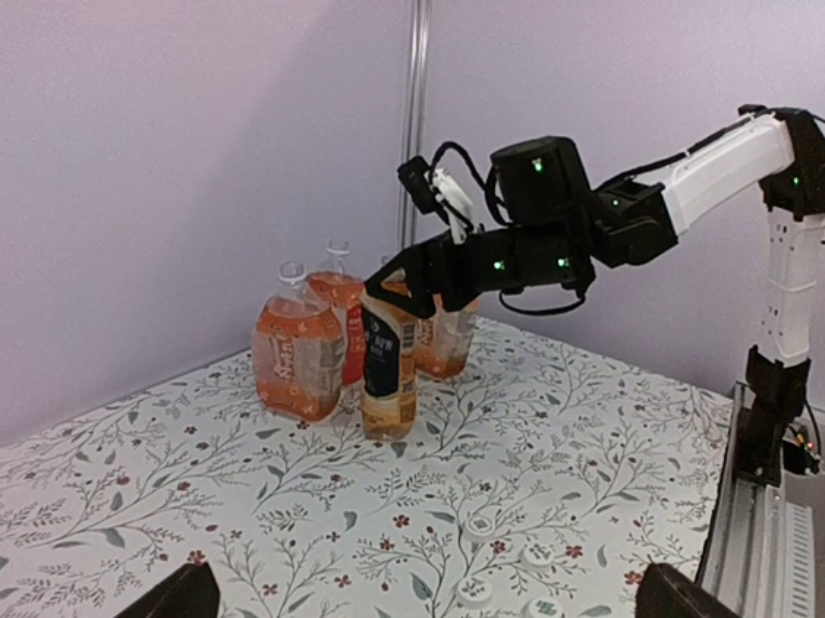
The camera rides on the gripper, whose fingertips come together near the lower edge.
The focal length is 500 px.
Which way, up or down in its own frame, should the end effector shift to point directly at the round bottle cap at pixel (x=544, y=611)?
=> Shift down.
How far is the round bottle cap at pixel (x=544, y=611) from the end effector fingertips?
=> 325 millimeters, roughly.
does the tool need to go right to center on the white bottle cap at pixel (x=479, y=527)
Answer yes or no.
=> Yes.
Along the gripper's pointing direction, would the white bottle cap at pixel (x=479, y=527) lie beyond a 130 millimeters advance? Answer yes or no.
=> Yes.
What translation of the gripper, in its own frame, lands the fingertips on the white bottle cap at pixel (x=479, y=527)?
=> Go 52 millimeters to the right, 268 millimeters down and 275 millimeters forward.
